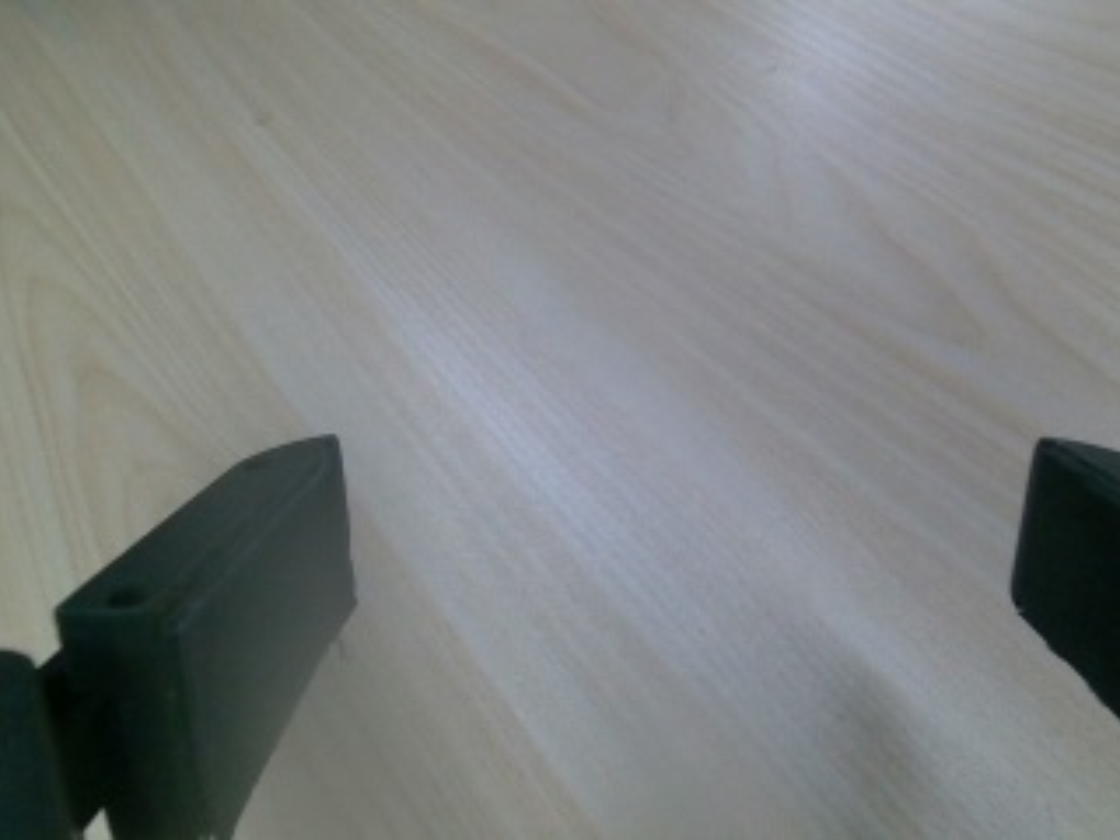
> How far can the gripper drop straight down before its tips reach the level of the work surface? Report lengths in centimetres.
4.5 centimeters
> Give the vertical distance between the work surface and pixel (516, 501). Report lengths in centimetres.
0.0 centimeters
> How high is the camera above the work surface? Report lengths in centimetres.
14.4 centimeters
